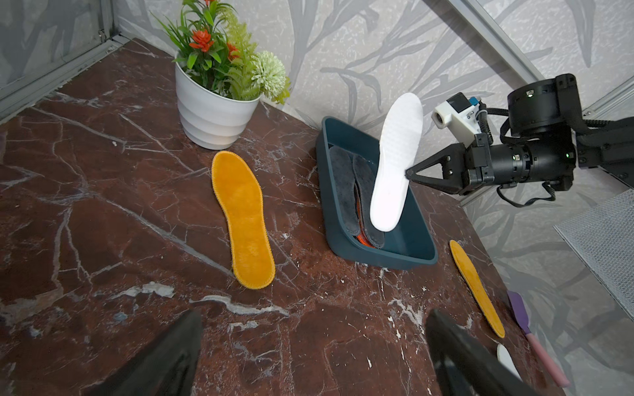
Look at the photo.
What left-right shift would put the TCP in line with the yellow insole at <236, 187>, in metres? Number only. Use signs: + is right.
-0.134
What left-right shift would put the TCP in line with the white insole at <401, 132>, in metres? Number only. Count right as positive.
0.142
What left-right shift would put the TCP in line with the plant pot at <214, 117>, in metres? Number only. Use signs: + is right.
-0.153
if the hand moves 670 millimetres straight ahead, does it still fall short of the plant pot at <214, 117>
No.
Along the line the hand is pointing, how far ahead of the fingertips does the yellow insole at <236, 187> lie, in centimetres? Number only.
28.0
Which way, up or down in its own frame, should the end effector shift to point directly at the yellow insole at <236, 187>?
down
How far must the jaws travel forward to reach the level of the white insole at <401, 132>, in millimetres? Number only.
310
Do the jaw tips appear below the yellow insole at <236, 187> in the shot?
Yes.
